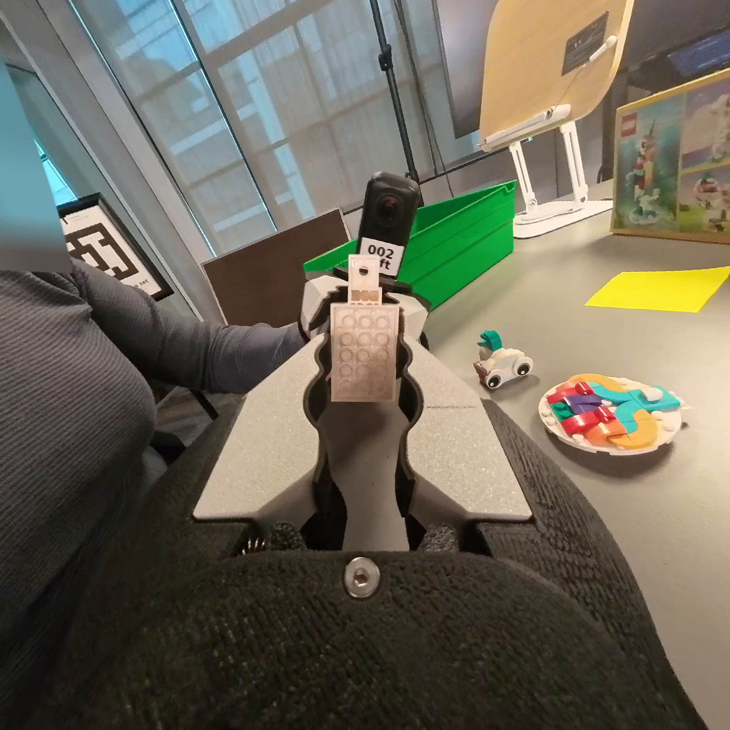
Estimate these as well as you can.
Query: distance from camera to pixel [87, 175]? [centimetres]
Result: 248.8
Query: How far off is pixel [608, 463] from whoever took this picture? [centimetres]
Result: 16.0
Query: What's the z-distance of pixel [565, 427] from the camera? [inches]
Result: 6.8
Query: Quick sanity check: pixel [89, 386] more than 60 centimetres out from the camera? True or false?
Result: false
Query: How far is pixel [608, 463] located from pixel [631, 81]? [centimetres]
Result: 181.8
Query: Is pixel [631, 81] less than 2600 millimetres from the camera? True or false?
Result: true
